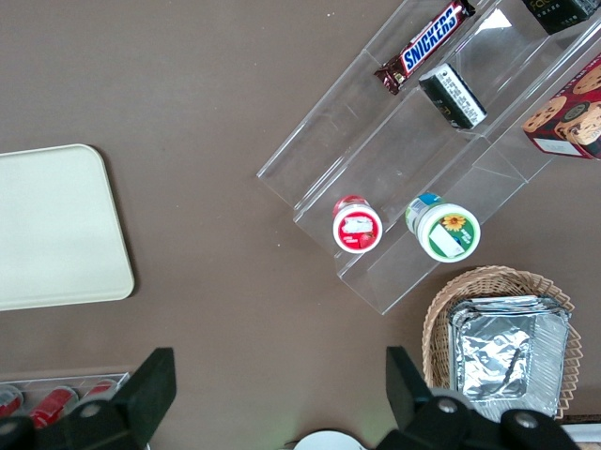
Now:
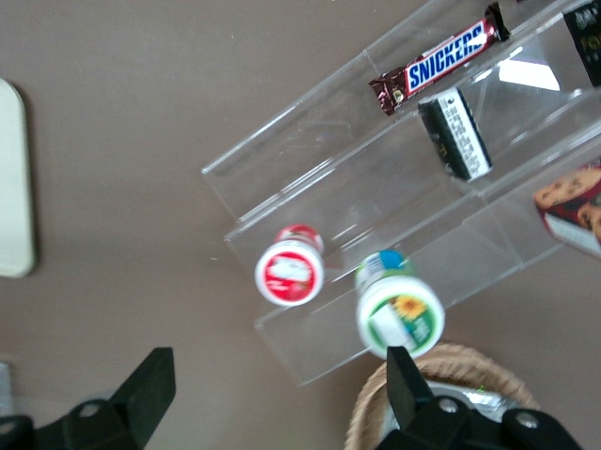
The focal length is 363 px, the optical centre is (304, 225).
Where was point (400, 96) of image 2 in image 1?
[401, 77]
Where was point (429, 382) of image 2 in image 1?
[477, 299]
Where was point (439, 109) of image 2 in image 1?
[438, 81]
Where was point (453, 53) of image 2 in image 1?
[434, 35]
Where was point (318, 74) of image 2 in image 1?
[331, 76]
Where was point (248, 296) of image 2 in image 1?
[313, 268]
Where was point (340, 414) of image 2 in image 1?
[410, 348]
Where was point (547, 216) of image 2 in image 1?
[534, 139]
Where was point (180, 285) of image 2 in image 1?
[257, 273]
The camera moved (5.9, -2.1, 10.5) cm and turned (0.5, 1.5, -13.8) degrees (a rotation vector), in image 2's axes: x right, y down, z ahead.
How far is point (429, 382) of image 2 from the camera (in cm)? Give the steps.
In image 1: (477, 299)
Lens distortion: small
Without the rotation = (477, 299) rotated by (-0.5, -1.5, 13.8) degrees = (443, 339)
Disparity in y = 339 - 382 = -43 px
Pixels from centre = 339 - 225 = 114 px
Depth = (focal length × move down - pixels from centre × move ahead) / disparity = (363 × (-2.1) - 114 × 10.5) / (-43) = (-762.3 - 1197) / (-43) = -1959.3 / (-43) = 45.6 cm
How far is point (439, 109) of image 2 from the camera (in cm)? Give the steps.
In image 1: (438, 81)
Lens distortion: small
Without the rotation = (438, 81) rotated by (-0.5, -1.5, 13.8) degrees = (457, 121)
Disparity in x = 457 - 439 = 18 px
Pixels from centre = 457 - 304 = 153 px
Depth = (focal length × move right - pixels from centre × move ahead) / disparity = (363 × 5.9 - 153 × 10.5) / 18 = (2141.7 - 1606.5) / 18 = 535.2 / 18 = 29.7 cm
